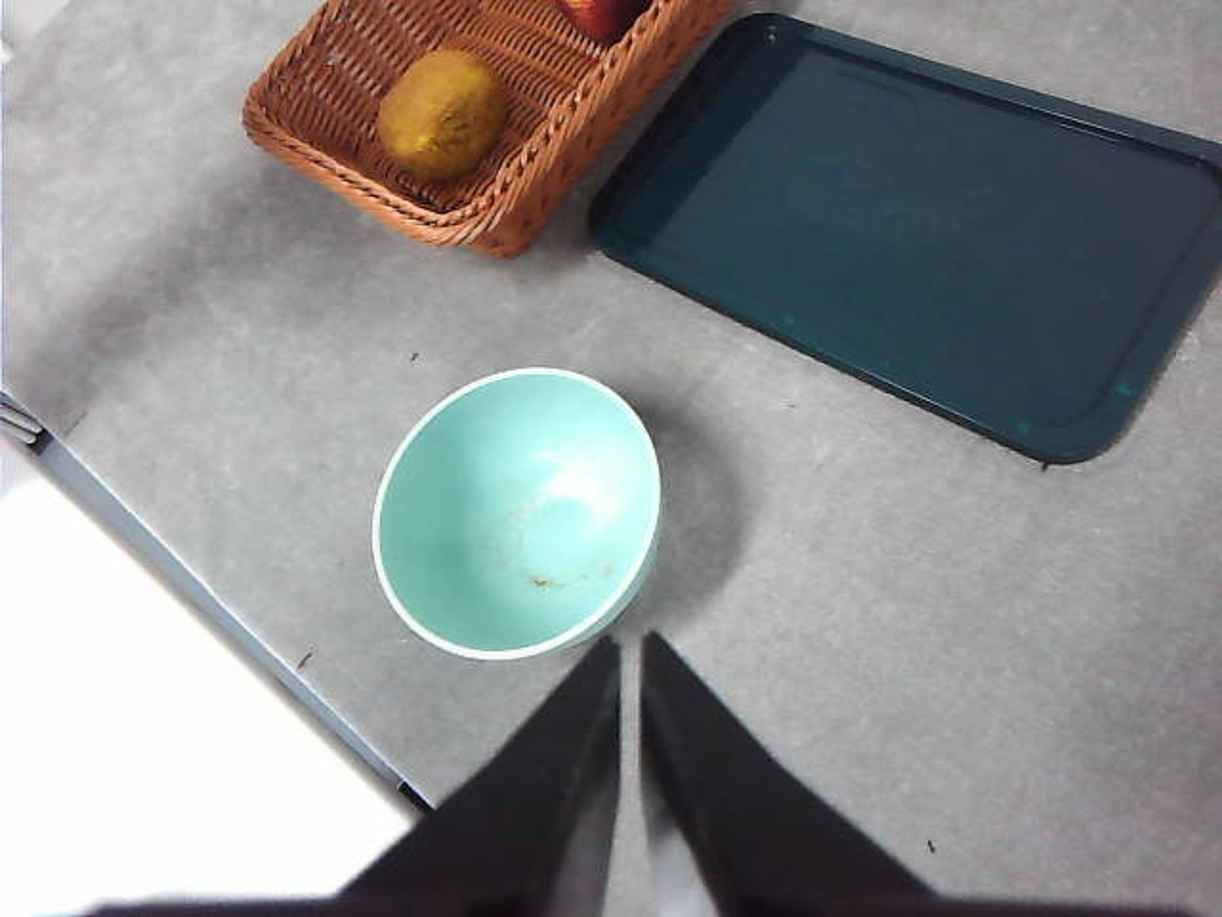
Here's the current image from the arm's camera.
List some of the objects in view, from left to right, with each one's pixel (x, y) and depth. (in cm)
1. brown wicker basket: [314, 106]; 48.9 cm
2. yellow-brown fruit: [445, 113]; 44.5 cm
3. mint green bowl: [518, 518]; 39.6 cm
4. dark green tray: [1018, 266]; 37.4 cm

